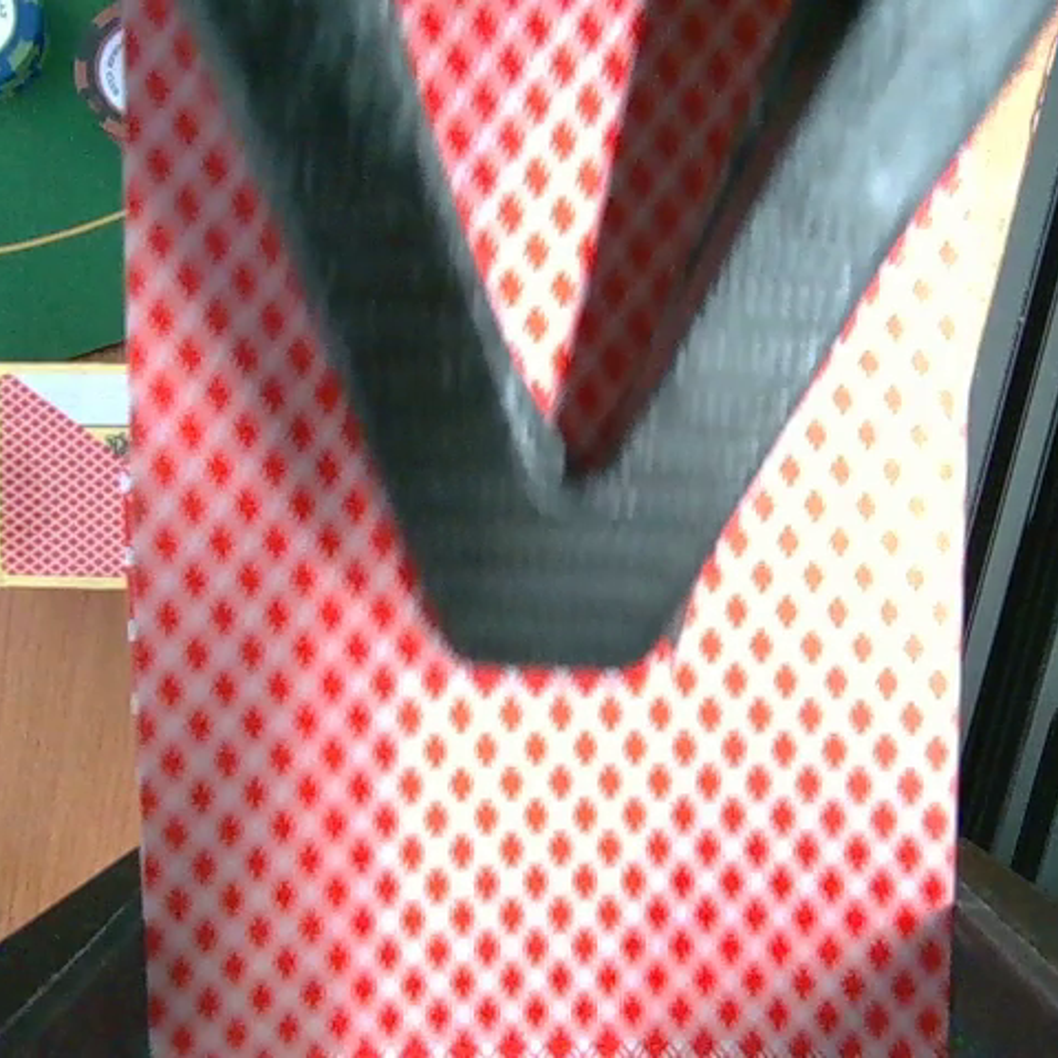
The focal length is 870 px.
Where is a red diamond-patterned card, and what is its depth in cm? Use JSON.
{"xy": [56, 417], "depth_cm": 24.3}
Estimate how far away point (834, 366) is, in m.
0.063
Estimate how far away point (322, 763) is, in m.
0.065
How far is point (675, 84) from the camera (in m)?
0.061
